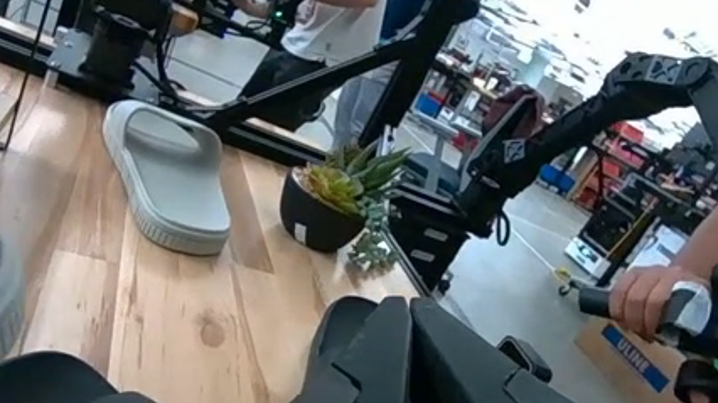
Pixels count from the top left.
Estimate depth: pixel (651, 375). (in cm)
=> 286.8 cm
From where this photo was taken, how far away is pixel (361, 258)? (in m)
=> 0.616 m
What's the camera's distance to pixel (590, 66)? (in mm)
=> 4610 mm
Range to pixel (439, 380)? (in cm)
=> 7.5 cm
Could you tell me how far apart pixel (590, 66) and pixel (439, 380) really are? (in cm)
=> 506.5 cm
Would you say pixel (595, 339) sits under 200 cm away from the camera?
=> No
